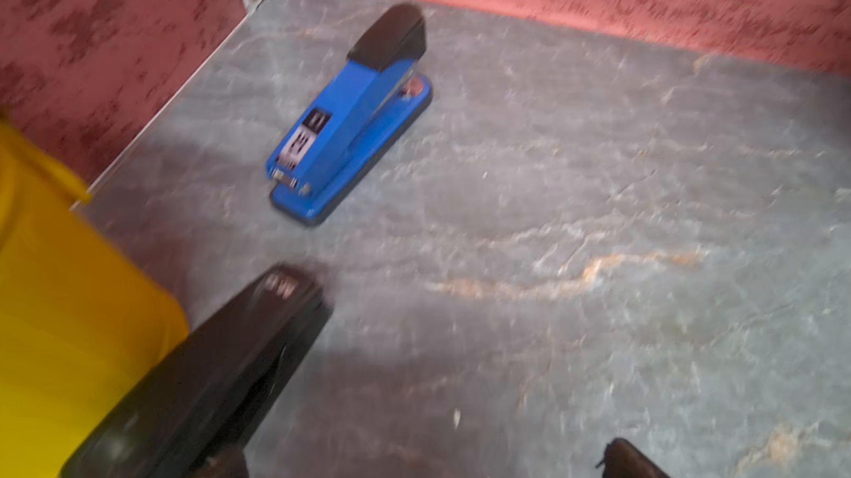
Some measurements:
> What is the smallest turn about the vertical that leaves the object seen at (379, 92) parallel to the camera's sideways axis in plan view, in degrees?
59
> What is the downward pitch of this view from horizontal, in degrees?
54
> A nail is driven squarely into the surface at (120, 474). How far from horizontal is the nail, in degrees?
80
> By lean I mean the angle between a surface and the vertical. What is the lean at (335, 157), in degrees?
1
